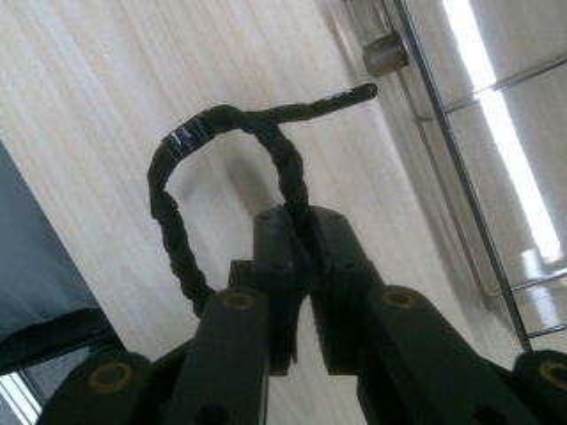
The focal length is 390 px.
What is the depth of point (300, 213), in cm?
9.3
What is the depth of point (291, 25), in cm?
12.6
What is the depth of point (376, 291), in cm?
7.2
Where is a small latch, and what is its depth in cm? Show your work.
Pixel: (383, 54)
Edge pixels: (364, 63), (404, 46)
Size in the image = sqrt((404 - 364)^2 + (63 - 46)^2) = 43 px
True size: about 1.2 cm
Depth = focal length * true size / size in the image = 390 * 1.2 / 43 = 10.9 cm
